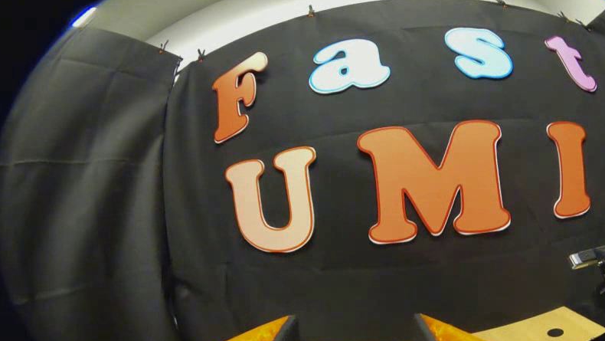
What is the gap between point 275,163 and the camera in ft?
2.340

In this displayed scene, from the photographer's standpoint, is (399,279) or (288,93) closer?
(399,279)

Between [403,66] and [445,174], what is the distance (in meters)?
0.384

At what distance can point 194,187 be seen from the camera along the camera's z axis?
82.0 cm

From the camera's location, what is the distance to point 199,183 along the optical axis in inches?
32.12

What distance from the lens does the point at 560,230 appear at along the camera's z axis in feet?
1.227

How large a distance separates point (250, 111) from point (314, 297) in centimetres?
68.3

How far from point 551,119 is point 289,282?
3.220 ft

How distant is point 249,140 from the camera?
76.2 cm

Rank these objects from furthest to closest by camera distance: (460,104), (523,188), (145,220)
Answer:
1. (145,220)
2. (460,104)
3. (523,188)

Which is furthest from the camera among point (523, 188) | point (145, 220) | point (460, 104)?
point (145, 220)

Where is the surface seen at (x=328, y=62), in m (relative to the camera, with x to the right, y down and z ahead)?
(0.061, -0.392, 0.710)

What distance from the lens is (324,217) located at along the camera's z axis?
0.641m

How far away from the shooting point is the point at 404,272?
54.4cm

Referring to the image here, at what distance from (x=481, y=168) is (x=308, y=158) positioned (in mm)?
464

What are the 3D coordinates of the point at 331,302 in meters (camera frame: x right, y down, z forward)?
(0.068, 0.424, 0.603)

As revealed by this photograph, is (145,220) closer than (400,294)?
No

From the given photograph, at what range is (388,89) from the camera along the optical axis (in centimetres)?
63.0

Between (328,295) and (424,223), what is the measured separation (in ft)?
1.169

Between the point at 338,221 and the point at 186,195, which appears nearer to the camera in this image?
the point at 338,221

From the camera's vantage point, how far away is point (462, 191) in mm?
510

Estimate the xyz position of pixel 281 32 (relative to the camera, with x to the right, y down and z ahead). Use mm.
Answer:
(-114, -607, 809)

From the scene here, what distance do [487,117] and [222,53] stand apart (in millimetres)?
1009
